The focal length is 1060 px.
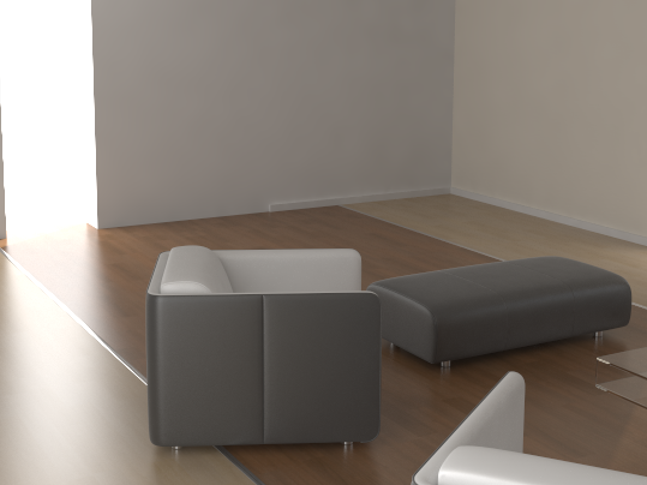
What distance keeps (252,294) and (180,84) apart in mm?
4673

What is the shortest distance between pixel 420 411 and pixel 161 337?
4.16 ft

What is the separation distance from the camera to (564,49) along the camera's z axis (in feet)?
27.6

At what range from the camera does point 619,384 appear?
4412mm

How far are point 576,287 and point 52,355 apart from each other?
2701mm

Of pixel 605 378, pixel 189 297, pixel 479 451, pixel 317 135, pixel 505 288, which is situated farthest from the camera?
pixel 317 135

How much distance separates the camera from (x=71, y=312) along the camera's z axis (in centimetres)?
615

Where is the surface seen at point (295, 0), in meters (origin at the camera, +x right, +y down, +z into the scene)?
(-0.23, -2.03, 8.81)

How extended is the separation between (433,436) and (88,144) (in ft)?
15.8

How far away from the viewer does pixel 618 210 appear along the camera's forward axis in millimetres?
8104

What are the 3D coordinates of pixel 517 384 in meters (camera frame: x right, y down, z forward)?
(0.58, 0.42, 3.22)

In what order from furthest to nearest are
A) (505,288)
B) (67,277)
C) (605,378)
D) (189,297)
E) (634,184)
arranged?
(634,184) → (67,277) → (505,288) → (605,378) → (189,297)

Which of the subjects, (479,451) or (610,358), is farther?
(610,358)

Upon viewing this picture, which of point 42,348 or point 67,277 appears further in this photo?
point 67,277

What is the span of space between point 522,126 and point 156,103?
3069mm

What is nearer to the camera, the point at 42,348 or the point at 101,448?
the point at 101,448

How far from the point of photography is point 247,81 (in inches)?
344

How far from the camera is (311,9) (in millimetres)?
8892

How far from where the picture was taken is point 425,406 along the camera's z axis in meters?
4.78

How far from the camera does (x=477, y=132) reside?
9530 millimetres

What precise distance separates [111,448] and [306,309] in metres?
0.99

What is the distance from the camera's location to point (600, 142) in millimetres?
8181

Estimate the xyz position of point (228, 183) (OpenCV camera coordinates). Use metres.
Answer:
(-0.79, -0.50, 8.84)
